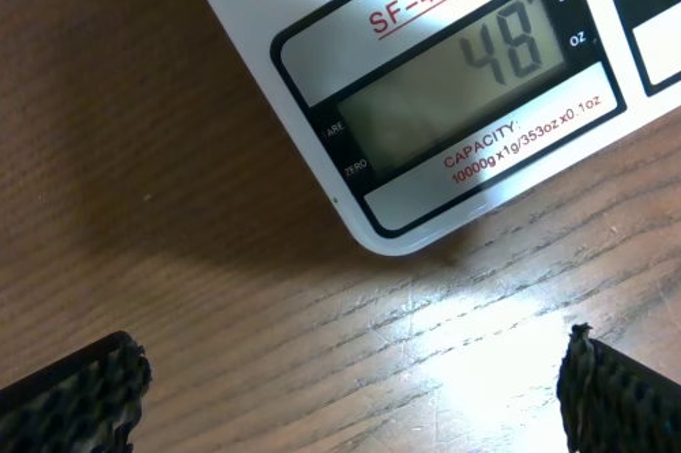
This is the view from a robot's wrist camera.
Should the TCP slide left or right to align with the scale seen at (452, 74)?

right

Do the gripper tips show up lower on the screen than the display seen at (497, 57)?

yes

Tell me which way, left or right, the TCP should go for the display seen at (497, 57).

right

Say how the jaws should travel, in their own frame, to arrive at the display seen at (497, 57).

34 mm to the right / 59 mm up / 36 mm forward

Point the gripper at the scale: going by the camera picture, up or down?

up

